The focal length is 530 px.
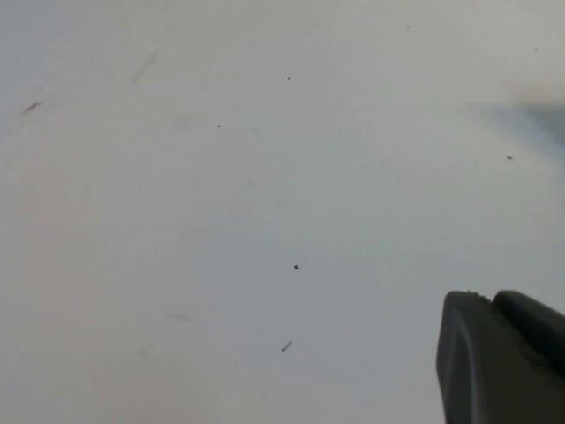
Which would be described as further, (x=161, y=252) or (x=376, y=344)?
(x=161, y=252)

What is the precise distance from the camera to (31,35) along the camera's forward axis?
0.57 meters

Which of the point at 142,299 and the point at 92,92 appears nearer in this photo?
the point at 142,299

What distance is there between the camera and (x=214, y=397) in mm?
269

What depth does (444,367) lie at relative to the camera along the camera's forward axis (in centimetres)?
11.0

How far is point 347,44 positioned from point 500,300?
0.44m

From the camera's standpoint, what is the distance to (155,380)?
0.915 feet

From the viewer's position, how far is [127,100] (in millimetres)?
466

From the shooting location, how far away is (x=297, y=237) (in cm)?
34.1

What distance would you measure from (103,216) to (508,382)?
0.33m

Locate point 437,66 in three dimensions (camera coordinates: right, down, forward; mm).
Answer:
(138, -133, 468)

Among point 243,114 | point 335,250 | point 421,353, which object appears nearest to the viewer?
point 421,353

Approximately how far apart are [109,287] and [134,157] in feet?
0.40

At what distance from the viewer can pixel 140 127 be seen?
1.429 ft

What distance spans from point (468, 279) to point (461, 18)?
1.077 feet

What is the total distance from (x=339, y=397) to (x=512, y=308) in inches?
6.94

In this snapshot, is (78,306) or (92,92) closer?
(78,306)

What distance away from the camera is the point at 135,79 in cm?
49.0

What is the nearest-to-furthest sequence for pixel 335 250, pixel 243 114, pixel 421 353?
pixel 421 353
pixel 335 250
pixel 243 114

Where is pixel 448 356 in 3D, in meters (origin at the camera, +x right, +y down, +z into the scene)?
(0.033, 0.027, 0.105)

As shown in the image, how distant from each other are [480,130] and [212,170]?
203 mm

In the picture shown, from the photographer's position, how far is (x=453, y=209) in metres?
0.35

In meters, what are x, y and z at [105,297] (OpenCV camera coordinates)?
(-0.104, 0.047, 0.321)
